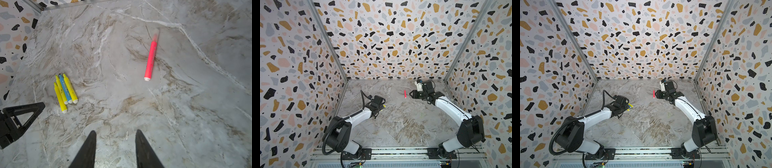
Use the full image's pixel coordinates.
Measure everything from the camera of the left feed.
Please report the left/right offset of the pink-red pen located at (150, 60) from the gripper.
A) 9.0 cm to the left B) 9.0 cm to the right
B) 9.0 cm to the right
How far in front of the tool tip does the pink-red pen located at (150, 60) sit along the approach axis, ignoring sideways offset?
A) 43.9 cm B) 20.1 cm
B) 20.1 cm
